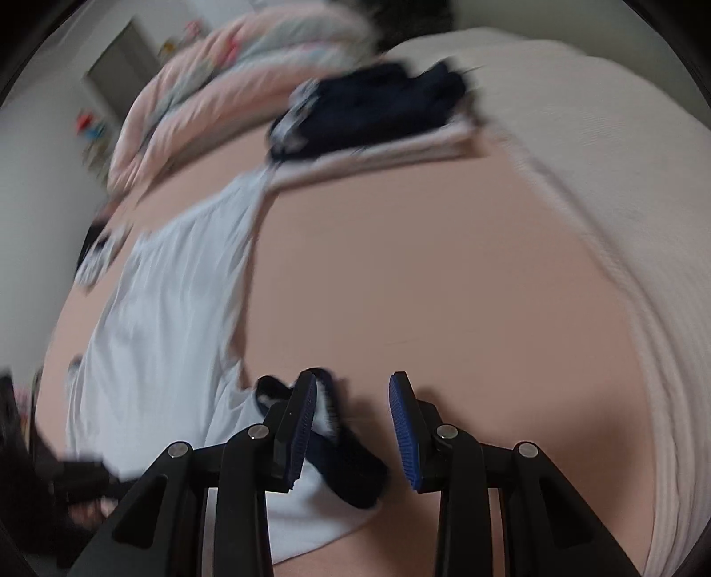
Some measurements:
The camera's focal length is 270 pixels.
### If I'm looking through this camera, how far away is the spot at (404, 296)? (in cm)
17.4

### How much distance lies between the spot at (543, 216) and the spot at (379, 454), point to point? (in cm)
20.1

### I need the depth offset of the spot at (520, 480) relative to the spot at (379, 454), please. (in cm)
-7.7

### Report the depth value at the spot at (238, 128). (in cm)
57.3

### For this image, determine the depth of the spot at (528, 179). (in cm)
18.8

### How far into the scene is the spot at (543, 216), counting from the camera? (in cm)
16.6

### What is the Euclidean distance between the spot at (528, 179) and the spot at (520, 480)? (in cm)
23.6

